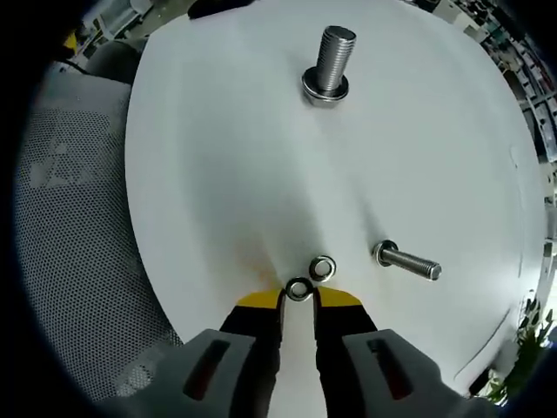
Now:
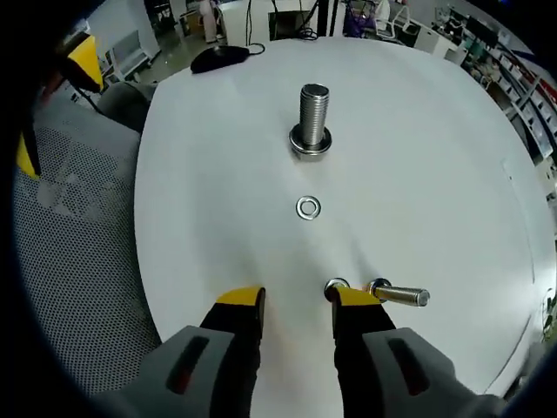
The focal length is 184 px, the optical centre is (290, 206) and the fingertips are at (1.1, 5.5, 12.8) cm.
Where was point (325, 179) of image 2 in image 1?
[339, 129]
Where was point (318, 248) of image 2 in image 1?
[327, 206]
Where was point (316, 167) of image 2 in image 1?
[330, 115]
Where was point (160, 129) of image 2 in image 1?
[154, 77]
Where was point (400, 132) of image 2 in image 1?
[417, 92]
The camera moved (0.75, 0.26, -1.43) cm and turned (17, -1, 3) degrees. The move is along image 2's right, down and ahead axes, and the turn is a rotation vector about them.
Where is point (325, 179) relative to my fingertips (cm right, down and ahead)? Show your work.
In image 1: (339, 129)
Lens distortion: too large to triangulate
Depth by eye: about 15.5 cm
Right of the camera: about 3.1 cm
Down from the camera: about -2.3 cm
Offset = (right, down, depth) - fingertips = (3.1, -2.3, 15.5) - (1.1, 5.5, 12.8) = (2.0, -7.8, 2.7) cm
Between the fingers? no
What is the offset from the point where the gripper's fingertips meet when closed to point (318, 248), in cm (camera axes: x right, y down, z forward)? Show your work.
In image 1: (327, 206)
Lens distortion: small
Corrected for the turn = (327, 206) rotated by (-17, 1, -3) degrees = (334, 260)
Disparity in x = 334 - 318 = 16 px
Pixels from centre = 334 - 290 = 44 px
Depth = (focal length * move right - pixels from centre * move ahead) / disparity = (184 * 0.75 - 44 * (-1.43)) / 16 = (138 - (-62.92)) / 16 = 200.92 / 16 = 12.6 cm
Right of the camera = (x - centre x) * depth / focal length = (318 - 290) * 12.6 / 184 = 1.9 cm
Down from the camera = (y - centre y) * depth / focal length = (248 - 206) * 12.6 / 184 = 2.9 cm
Offset = (right, down, depth) - fingertips = (1.9, 2.9, 12.6) - (1.1, 5.5, 12.8) = (0.8, -2.6, -0.2) cm
Between the fingers? no
